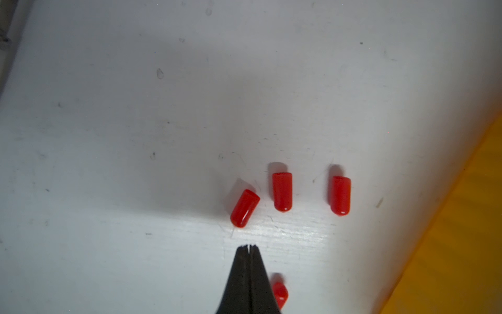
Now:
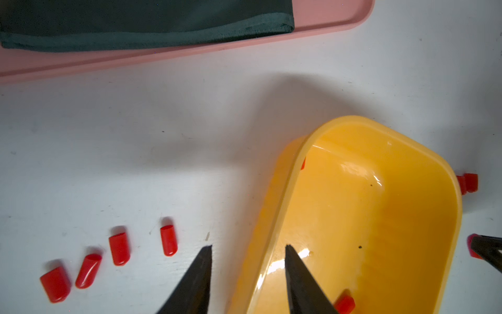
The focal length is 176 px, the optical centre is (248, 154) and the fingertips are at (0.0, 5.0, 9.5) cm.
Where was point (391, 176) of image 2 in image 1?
out of view
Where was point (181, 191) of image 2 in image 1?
[363, 134]
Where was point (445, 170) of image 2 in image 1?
out of view
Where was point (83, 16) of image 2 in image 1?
out of view
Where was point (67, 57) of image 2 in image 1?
out of view
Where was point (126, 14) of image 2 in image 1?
out of view
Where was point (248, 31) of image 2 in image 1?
out of view
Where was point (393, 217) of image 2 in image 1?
out of view
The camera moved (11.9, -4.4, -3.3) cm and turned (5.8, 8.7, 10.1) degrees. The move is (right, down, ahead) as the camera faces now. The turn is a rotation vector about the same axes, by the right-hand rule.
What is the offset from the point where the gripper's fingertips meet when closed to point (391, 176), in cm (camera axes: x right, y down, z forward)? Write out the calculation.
Same point in image 1: out of view, so can't triangulate
Estimated depth ≈ 18.8 cm
Right of the camera = (x - centre x) × depth / focal length = (391 - 248) × 18.8 / 176 = 15.3 cm
Down from the camera = (y - centre y) × depth / focal length = (176 - 154) × 18.8 / 176 = 2.4 cm
Offset = (right, down, depth) - fingertips = (15.3, 2.4, 18.8) - (0.0, 5.0, 9.5) = (15.3, -2.6, 9.3) cm
Between the fingers? no
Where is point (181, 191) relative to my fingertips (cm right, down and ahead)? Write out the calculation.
Same point in image 1: (363, 134)
Lens distortion: small
Corrected for the turn = (363, 134) rotated by (-5.8, -8.7, -10.1) degrees = (324, 137)
Parallax in x = 324 - 181 = 143 px
Pixels from centre = 324 - 248 = 76 px
Depth = (focal length × move right - pixels from centre × move ahead) / parallax = (176 × 11.9 - 76 × (-3.3)) / 143 = (2094.4 - (-250.8)) / 143 = 2345.2 / 143 = 16.4 cm
Right of the camera ≈ -6.3 cm
Down from the camera ≈ 3.2 cm
Offset = (right, down, depth) - fingertips = (-6.3, 3.2, 16.4) - (0.0, 5.0, 9.5) = (-6.3, -1.8, 6.9) cm
Between the fingers? no
